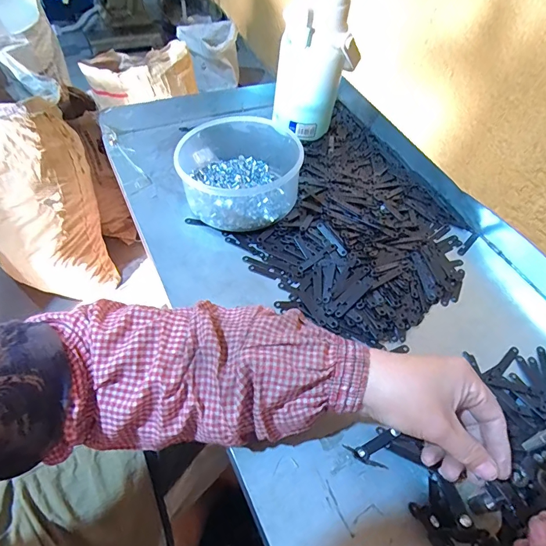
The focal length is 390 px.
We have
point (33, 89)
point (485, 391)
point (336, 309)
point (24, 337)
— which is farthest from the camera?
point (33, 89)

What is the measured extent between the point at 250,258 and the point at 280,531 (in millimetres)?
267

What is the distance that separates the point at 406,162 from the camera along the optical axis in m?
0.585

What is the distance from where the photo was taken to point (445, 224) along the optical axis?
0.517 m

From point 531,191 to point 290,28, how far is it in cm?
102.9

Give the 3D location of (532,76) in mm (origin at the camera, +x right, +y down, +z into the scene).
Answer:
(720, -545, 1085)

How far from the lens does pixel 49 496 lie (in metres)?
0.428

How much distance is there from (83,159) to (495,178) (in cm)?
127.3

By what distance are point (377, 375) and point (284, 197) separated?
10.84 inches

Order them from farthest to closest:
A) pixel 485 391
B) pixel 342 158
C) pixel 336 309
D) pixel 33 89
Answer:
pixel 33 89 > pixel 342 158 > pixel 336 309 > pixel 485 391

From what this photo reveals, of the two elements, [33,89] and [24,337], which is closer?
[24,337]

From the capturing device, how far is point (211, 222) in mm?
462

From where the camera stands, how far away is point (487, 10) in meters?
1.150

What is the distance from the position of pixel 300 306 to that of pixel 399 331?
0.107 meters

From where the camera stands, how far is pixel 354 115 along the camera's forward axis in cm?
66.5

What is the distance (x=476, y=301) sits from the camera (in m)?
0.450

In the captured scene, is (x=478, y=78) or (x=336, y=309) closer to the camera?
(x=336, y=309)

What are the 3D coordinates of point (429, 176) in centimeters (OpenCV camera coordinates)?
(22.4, -13.8, 56.1)

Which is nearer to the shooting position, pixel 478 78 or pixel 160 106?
pixel 160 106

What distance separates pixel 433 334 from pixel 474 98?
1.151m

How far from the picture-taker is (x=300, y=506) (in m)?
0.305

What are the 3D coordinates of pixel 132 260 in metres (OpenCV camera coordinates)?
(-0.517, -0.046, 1.444)

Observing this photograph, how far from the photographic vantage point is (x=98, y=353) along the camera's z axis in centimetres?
28.3
